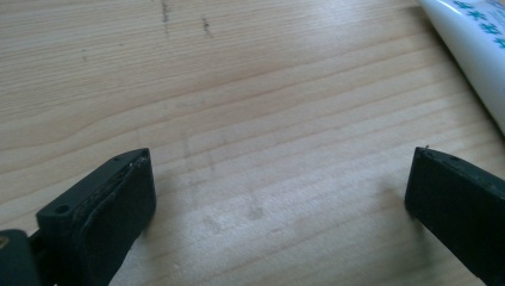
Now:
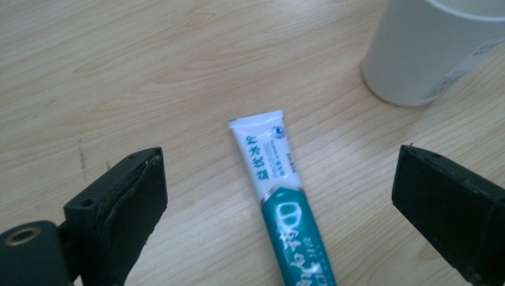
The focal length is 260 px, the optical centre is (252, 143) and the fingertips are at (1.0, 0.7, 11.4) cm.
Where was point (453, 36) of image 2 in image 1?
out of view
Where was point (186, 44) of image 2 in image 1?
out of view
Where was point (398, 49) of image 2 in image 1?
out of view
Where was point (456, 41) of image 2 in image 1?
out of view
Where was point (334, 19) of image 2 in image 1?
out of view
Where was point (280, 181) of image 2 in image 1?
out of view
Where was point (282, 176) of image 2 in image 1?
out of view
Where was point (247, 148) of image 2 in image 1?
[460, 13]
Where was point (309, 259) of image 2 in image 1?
out of view
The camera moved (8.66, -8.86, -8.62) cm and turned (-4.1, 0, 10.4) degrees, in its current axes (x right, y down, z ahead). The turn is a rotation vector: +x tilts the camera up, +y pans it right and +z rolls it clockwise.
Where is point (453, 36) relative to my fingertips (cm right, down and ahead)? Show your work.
In image 1: out of view, so can't triangulate
Depth ≈ 14.1 cm
Right of the camera = (x - centre x) × depth / focal length = (453 - 252) × 14.1 / 260 = 10.9 cm
Down from the camera = (y - centre y) × depth / focal length = (36 - 143) × 14.1 / 260 = -5.8 cm
Offset = (right, down, depth) - fingertips = (10.9, -5.8, 14.1) - (1.0, 0.7, 11.4) = (9.9, -6.5, 2.7) cm
Between the fingers? no
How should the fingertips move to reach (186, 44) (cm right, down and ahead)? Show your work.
In image 1: out of view, so can't triangulate
Depth ≈ 26.4 cm
Right of the camera = (x - centre x) × depth / focal length = (186 - 252) × 26.4 / 260 = -6.7 cm
Down from the camera = (y - centre y) × depth / focal length = (44 - 143) × 26.4 / 260 = -10.1 cm
Offset = (right, down, depth) - fingertips = (-6.7, -10.1, 26.4) - (1.0, 0.7, 11.4) = (-7.7, -10.8, 15.0) cm
Between the fingers? no
